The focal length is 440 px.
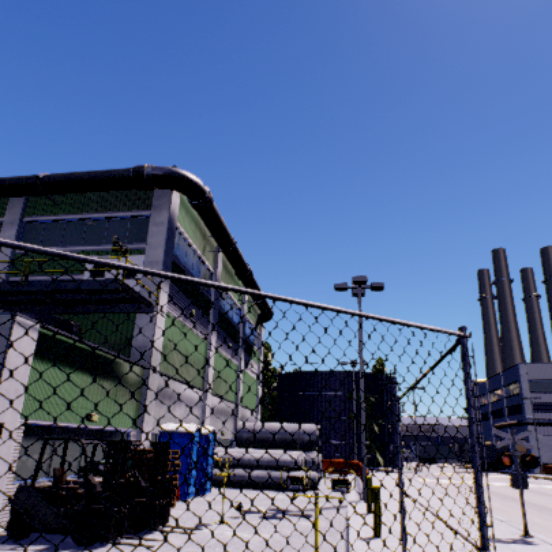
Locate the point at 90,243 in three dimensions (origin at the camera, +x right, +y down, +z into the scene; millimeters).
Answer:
(-9091, -1547, 21279)

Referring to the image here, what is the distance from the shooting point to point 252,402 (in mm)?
38807

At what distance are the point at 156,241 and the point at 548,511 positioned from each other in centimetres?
2181

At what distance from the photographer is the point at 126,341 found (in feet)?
62.1

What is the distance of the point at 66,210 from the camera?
22.1 meters

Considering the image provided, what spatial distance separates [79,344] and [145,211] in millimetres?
9251

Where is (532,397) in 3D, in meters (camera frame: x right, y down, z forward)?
(34.96, 16.73, 59.46)

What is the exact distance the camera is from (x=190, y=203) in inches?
861

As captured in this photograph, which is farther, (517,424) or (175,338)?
(517,424)

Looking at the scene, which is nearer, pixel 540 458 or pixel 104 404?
pixel 104 404

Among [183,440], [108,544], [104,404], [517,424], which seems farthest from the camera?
[517,424]

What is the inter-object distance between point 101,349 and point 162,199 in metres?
9.08

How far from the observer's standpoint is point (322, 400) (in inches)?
2272

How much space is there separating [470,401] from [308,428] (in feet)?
89.1

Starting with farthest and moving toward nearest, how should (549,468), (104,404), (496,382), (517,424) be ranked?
(496,382) > (517,424) > (549,468) > (104,404)

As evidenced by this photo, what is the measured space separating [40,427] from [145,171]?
1218cm

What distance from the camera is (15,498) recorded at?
9.69 metres

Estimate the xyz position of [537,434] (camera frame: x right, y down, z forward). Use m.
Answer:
(36.45, 22.21, 60.44)

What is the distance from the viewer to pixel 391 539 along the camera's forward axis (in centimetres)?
1059

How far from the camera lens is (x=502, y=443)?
41.5ft

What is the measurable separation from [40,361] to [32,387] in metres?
0.73

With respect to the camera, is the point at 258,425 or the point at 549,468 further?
the point at 549,468

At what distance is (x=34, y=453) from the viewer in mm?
11632
